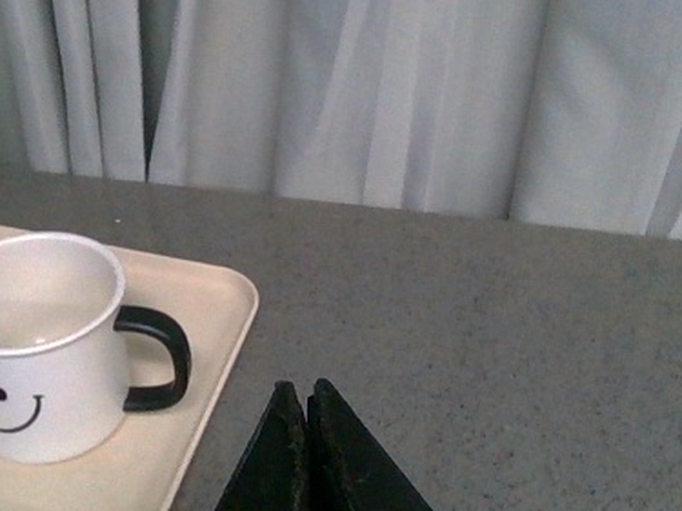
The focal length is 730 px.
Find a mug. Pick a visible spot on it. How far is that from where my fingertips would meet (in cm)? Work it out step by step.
Where the fingertips would meet: pixel (302, 402), depth ≈ 10.0 cm
Mug: pixel (30, 311), depth ≈ 39.3 cm
Forward = object depth − fingertip depth = 39.3 − 10.0 = 29.3 cm
Right of the fingertips ≈ -12.5 cm
Down from the fingertips ≈ 1.7 cm
Straight-line distance = √(forward² + right² + down²) = √(29.3² + (-12.5)² + 1.7²) = 31.9 cm
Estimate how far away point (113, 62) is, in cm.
56.0
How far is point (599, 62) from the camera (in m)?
0.470
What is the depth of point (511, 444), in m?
0.383
